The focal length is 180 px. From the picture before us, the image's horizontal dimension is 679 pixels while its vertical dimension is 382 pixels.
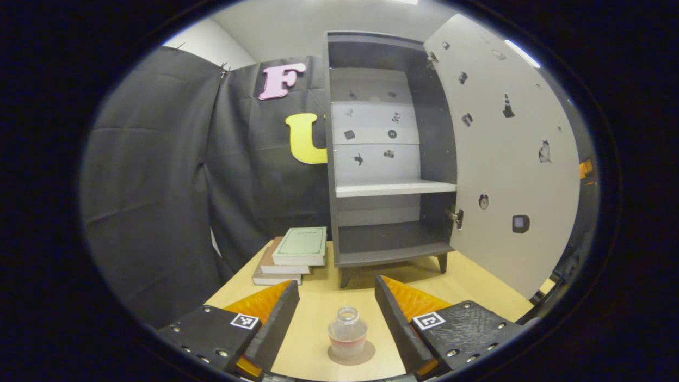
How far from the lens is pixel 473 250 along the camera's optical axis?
330 mm

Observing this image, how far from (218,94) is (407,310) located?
140.7cm

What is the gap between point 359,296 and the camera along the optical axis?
0.436 meters

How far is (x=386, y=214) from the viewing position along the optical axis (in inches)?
27.59

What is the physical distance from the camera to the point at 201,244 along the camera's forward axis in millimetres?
667

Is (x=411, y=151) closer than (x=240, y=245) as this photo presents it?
Yes

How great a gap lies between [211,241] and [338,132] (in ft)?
3.074

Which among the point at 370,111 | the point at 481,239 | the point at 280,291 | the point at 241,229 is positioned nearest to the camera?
the point at 280,291

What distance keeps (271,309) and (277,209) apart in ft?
2.752

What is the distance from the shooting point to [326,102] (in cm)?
38.0

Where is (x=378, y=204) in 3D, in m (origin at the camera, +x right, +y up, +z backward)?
(0.162, -0.064, -0.697)

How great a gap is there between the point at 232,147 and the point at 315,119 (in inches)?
19.86

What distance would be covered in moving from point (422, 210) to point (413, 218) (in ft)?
0.192

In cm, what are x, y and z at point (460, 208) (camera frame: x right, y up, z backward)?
(34.8, -5.5, -41.2)

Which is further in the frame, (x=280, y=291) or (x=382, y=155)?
(x=382, y=155)

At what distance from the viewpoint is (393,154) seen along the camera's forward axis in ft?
2.275

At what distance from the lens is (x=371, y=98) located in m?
0.670

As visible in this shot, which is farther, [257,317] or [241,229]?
[241,229]

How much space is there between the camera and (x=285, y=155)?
85.1 cm

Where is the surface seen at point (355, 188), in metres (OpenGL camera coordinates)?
(0.044, 0.008, -0.474)

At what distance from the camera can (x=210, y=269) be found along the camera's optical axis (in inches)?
26.43

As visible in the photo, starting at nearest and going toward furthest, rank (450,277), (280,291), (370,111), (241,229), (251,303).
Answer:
1. (251,303)
2. (280,291)
3. (450,277)
4. (370,111)
5. (241,229)

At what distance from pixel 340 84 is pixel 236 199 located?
865mm
